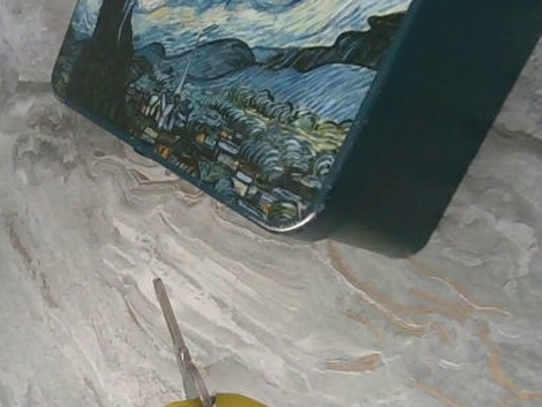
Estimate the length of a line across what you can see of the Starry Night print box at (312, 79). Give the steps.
Actual span ~ 19.2 cm
Opposite edges: (53, 79), (515, 79)
Apparent span = 515 - 53 = 462 px
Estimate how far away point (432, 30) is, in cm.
13.2
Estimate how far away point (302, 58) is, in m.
0.15
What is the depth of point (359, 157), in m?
0.14
